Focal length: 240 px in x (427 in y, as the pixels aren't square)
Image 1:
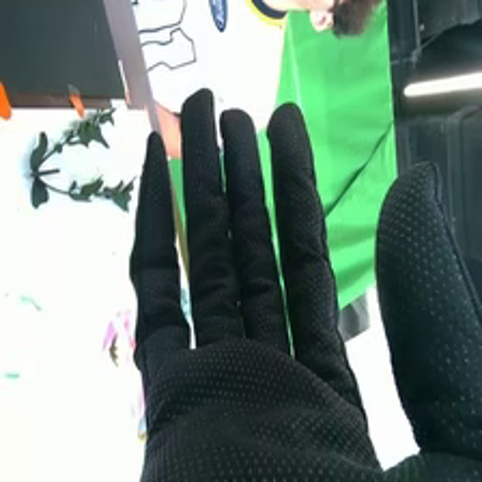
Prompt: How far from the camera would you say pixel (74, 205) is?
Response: Somewhere near 19.8 centimeters.

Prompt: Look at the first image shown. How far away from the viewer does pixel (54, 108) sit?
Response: Estimated at 19.9 centimeters.

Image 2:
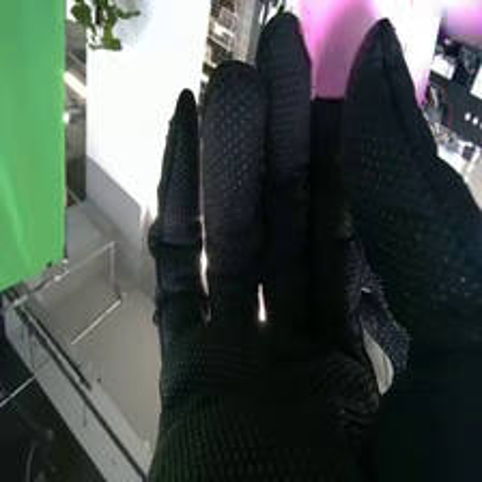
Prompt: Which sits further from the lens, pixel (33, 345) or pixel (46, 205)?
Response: My answer is pixel (33, 345).

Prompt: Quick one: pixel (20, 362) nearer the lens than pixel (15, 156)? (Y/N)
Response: N

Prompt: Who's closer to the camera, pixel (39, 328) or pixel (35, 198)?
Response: Pixel (35, 198).

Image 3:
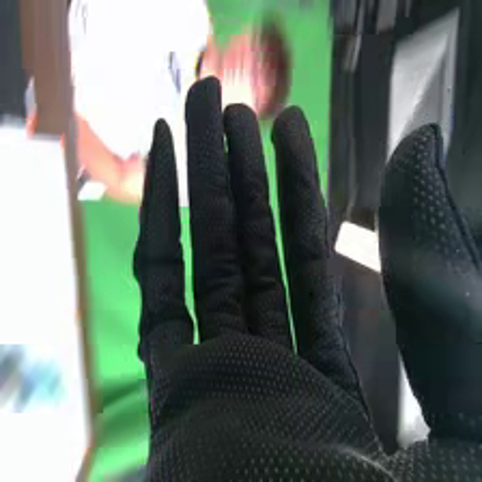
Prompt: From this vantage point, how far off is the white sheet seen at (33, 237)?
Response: Roughly 28.2 centimeters.

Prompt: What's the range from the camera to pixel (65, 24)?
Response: Close to 38.8 centimeters.

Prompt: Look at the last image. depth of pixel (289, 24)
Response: Its depth is about 136.2 centimeters.

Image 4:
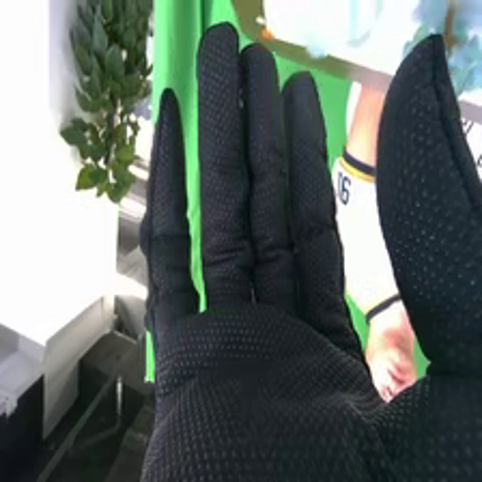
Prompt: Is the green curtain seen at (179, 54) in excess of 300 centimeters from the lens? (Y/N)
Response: N

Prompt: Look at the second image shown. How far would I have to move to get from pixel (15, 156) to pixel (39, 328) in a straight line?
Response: The distance is about 146.9 centimeters.

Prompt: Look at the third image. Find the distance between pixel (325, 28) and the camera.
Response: I'd estimate 140.4 centimeters.

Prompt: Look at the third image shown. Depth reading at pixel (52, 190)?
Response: I'd estimate 32.5 centimeters.

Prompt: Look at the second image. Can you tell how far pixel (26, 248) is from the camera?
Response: Roughly 109.4 centimeters from the viewpoint.

